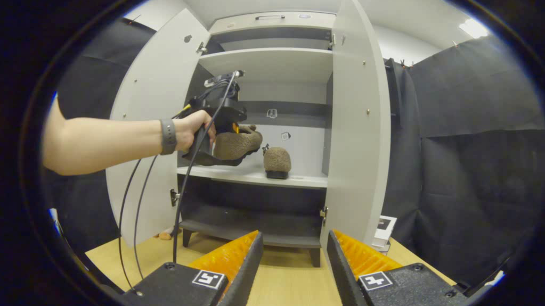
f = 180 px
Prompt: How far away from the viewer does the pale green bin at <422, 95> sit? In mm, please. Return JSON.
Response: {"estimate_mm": null}

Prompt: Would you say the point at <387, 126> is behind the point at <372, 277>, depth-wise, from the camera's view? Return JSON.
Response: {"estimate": true}

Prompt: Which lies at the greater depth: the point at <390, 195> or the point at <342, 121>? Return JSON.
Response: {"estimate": "point at <390, 195>"}

